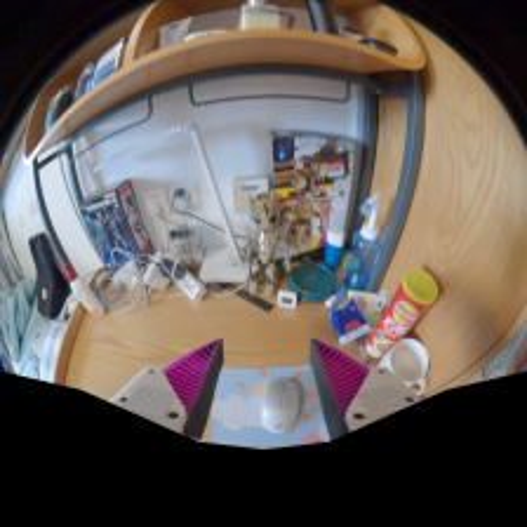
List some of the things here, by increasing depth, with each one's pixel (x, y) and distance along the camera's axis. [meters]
1. red chip can: [417, 290], 0.237 m
2. white computer mouse: [281, 410], 0.269 m
3. white mug: [408, 358], 0.302 m
4. light blue mouse pad: [236, 403], 0.319 m
5. blue bottle with white cap: [365, 248], 0.422 m
6. blue snack packet: [344, 314], 0.435 m
7. small white digital thermometer: [285, 297], 0.481 m
8. white power strip: [170, 269], 0.485 m
9. blue bottle with white cap: [335, 241], 0.491 m
10. teal round container: [311, 281], 0.512 m
11. white desk lamp: [219, 264], 0.585 m

